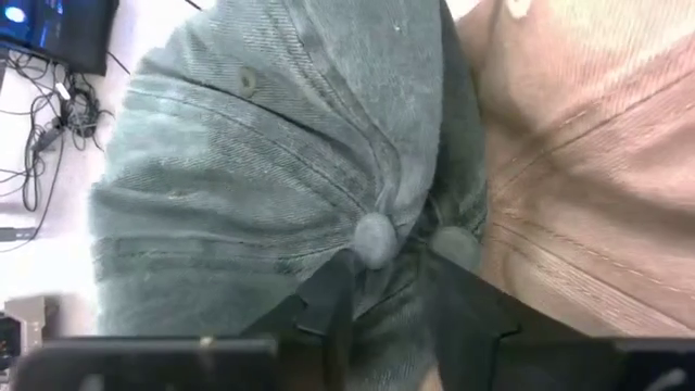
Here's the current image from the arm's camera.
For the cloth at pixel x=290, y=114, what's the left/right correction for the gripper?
Left: 3.0 cm.
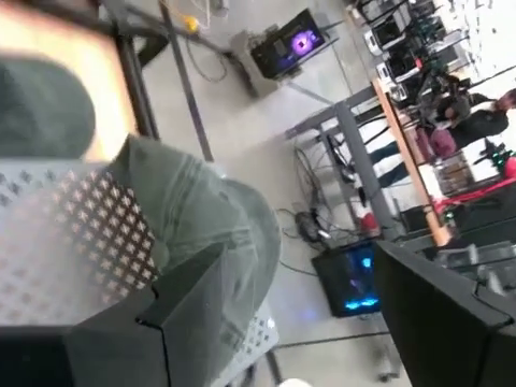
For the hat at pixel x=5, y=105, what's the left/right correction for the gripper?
Left: 25.4 cm.
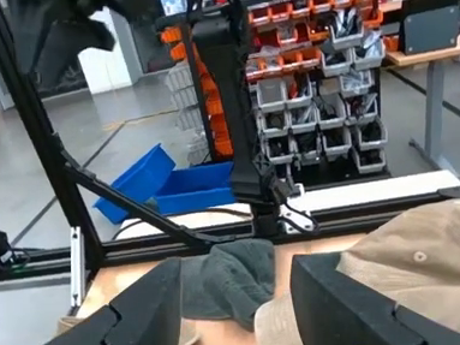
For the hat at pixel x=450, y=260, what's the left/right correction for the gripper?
Right: 18.3 cm.
